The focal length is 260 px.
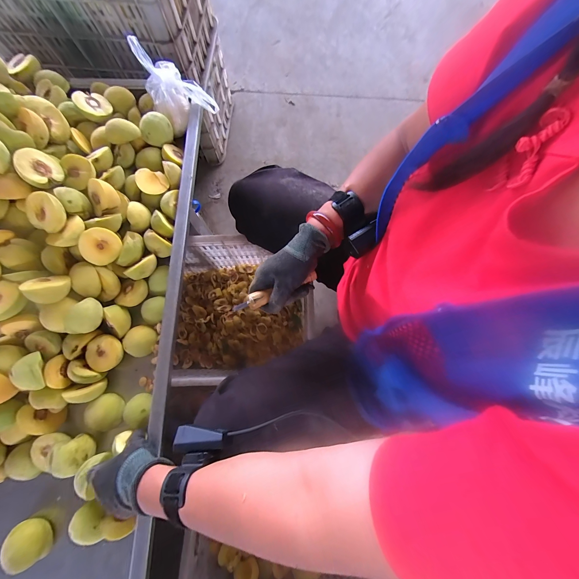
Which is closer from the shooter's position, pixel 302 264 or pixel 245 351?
pixel 302 264

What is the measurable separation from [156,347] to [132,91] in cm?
53.3

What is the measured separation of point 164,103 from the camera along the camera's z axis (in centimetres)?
51.6

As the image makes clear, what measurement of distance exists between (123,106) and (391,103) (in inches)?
37.71

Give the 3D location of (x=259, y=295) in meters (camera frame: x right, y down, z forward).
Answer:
(-0.044, 0.009, 0.381)

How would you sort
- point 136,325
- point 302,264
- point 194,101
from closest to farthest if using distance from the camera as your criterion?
point 302,264
point 136,325
point 194,101

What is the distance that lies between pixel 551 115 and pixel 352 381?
1.157ft

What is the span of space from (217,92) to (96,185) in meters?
0.654

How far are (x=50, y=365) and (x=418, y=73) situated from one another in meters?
1.484

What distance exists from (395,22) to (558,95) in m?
1.414

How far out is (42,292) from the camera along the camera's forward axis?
383 millimetres

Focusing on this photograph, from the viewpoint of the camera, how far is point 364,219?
0.378m

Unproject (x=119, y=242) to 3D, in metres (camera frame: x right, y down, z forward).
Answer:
(-0.295, -0.081, 0.448)

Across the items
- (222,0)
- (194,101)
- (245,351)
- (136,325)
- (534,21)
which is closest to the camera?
(534,21)

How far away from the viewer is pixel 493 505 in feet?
0.431

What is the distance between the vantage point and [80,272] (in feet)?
1.381

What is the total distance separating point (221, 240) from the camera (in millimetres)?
650

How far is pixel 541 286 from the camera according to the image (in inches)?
5.86

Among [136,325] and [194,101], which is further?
[194,101]

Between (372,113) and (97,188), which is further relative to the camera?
(372,113)

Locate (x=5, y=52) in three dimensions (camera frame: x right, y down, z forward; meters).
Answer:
(-0.744, -0.623, 0.677)

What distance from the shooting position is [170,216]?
0.503m

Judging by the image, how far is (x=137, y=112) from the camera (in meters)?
0.534
